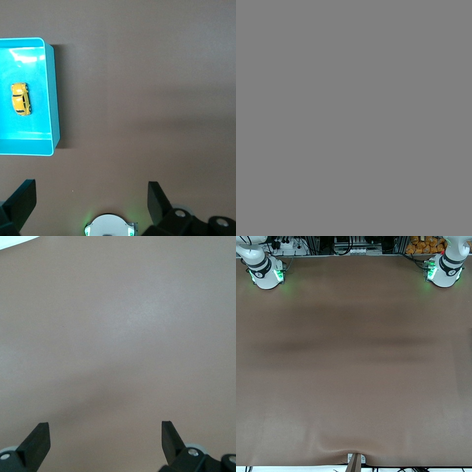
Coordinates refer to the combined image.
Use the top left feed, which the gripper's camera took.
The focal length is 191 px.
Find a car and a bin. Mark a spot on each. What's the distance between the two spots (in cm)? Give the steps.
Car: pixel (20, 98), depth ≈ 58.4 cm
Bin: pixel (54, 98), depth ≈ 57.9 cm
Gap across the image ≈ 10.6 cm
Depth gap = 58.4 - 57.9 = 0.5 cm
Straight-line distance = sqrt(gap across the image^2 + depth gap^2) = sqrt(10.6^2 + 0.5^2) = 10.6 cm
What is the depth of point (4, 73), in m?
0.60
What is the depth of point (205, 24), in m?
0.53
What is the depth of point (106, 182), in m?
0.68
